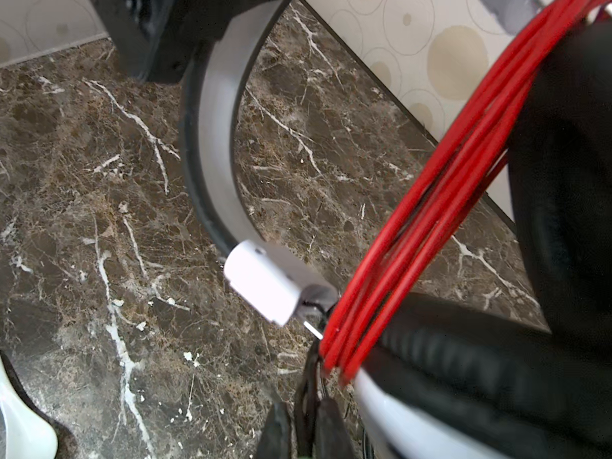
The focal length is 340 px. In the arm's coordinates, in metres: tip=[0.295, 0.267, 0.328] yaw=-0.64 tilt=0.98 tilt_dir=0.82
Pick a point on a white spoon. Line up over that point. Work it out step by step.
White spoon: pixel (30, 435)
Where the gripper would land: (253, 422)
Offset right in the image ≈ -0.210 m
Offset up in the image ≈ -0.009 m
Image right, in the arm's axes = (cos(yaw), sin(yaw)) = (cos(-0.64), sin(-0.64)) = (0.802, -0.597)
Image up, in the arm's axes = (-sin(yaw), cos(yaw)) = (0.597, 0.802)
Move = offset right * image right + offset up * image up = -0.210 * (0.802, -0.597) + (-0.009) * (0.597, 0.802) = (-0.174, 0.118) m
Target = tip + move = (0.295, 0.267) + (-0.174, 0.118) = (0.121, 0.385) m
Length of the move = sqrt((-0.174)^2 + 0.118^2) = 0.210 m
Lined up to begin with (within 0.02 m)? 0.210 >= 0.02, so no
